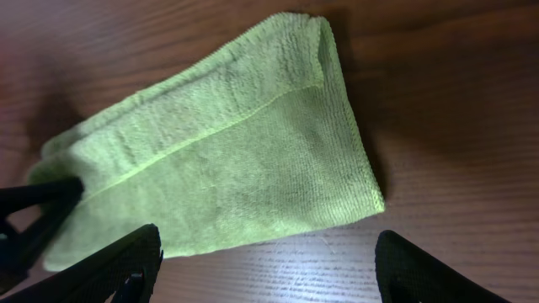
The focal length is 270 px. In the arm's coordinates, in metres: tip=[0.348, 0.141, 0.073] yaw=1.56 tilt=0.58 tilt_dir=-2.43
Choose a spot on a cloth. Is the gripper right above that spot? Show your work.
Cloth: at (221, 158)
Going straight down, the gripper lands at: (316, 209)
Error right in the picture ~ -0.066 m
Error up in the picture ~ 0.028 m
Picture right, in the arm's axes = (cos(yaw), sin(yaw)) = (cos(1.56), sin(1.56)) = (0.011, 1.000)
Picture up, in the arm's axes = (-sin(yaw), cos(yaw)) = (-1.000, 0.011)
Move = error right * picture right + error up * picture up = -0.066 * (0.011, 1.000) + 0.028 * (-1.000, 0.011) = (-0.029, -0.066) m
Goal = tip + move = (0.348, 0.141) + (-0.029, -0.066) = (0.319, 0.075) m
Length of the move = sqrt((-0.029)**2 + (-0.066)**2) = 0.072 m
Lined up (within 0.02 m)? 0.072 >= 0.02, so no
